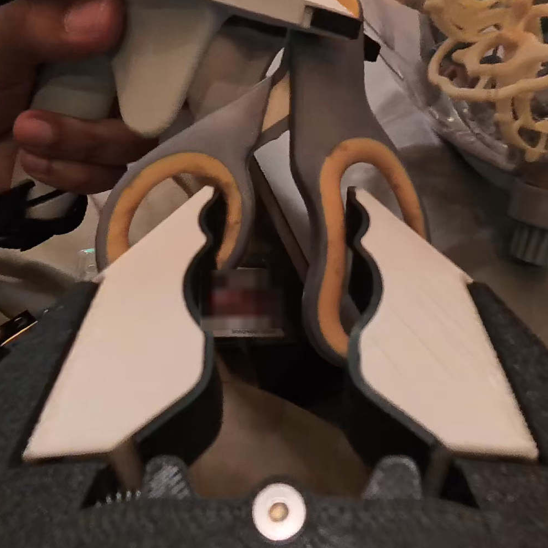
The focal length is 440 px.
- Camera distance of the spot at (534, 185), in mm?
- I'd say 133 millimeters.
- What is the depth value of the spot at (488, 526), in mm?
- I'd estimate 53 millimeters.
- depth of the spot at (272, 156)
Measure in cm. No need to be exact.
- 21 centimeters or so.
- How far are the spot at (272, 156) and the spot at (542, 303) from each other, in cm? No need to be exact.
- It comes to 13 centimeters.
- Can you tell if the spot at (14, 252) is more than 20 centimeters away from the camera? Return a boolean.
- True
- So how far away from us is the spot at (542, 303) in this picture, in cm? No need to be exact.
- I'd say 16 centimeters.
